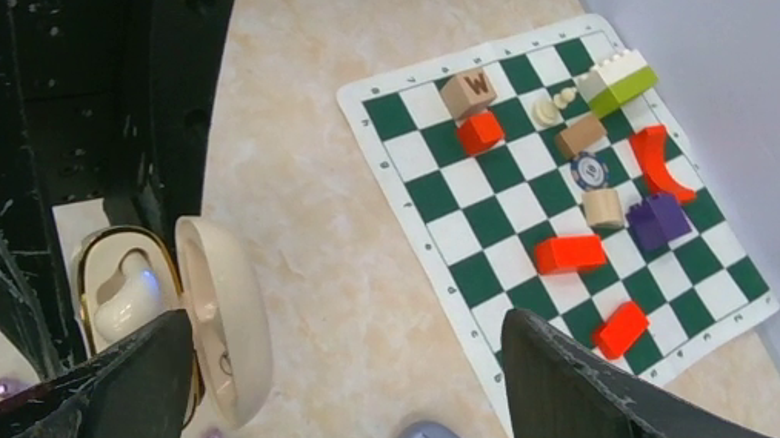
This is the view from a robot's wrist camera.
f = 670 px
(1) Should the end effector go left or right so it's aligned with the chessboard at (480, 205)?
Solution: Right.
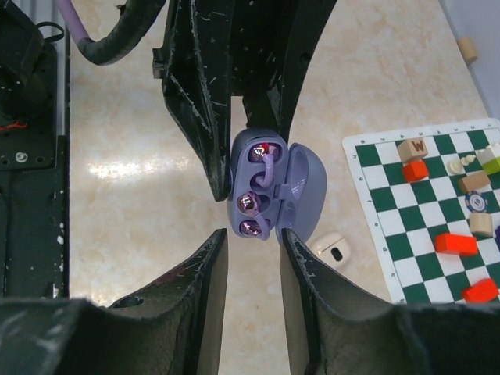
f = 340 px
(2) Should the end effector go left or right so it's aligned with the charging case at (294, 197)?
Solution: Right.
